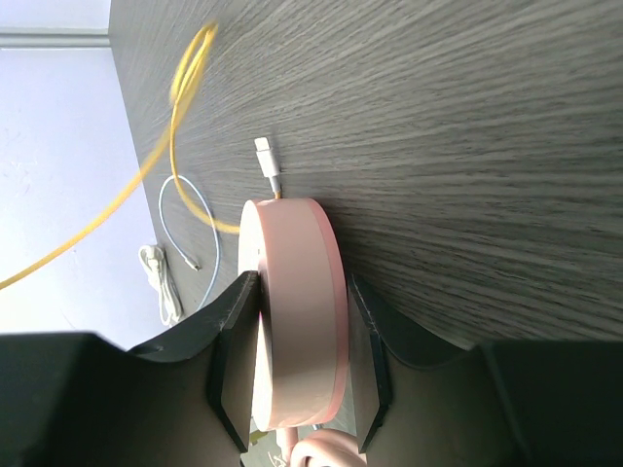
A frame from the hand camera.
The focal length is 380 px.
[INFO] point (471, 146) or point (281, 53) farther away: point (281, 53)
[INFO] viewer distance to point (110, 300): 34.7 inches
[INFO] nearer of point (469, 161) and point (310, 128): point (469, 161)
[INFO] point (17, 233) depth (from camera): 30.5 inches
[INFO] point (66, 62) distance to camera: 30.4 inches
